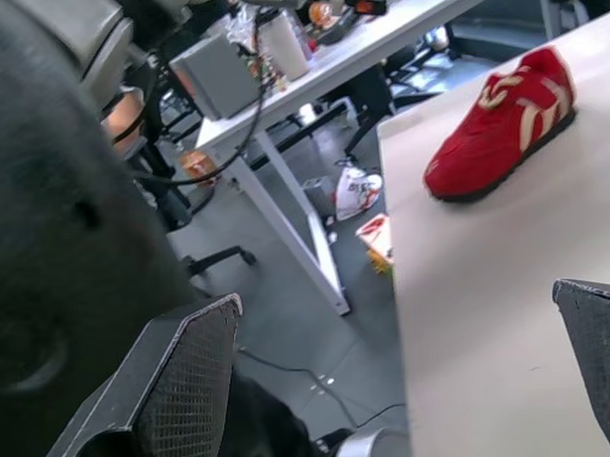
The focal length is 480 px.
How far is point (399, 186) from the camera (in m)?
0.500
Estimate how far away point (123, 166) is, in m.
0.218
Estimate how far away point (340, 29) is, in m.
1.258
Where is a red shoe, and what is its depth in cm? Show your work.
Position in the image: (524, 108)
Edge pixels: (428, 188), (567, 68)
Size in the image = sqrt((567 - 428)^2 + (188 - 68)^2) = 184 px
Actual size ≈ 15.5 cm
Depth = focal length * actual size / size in the image = 480 * 15.5 / 184 = 40.4 cm
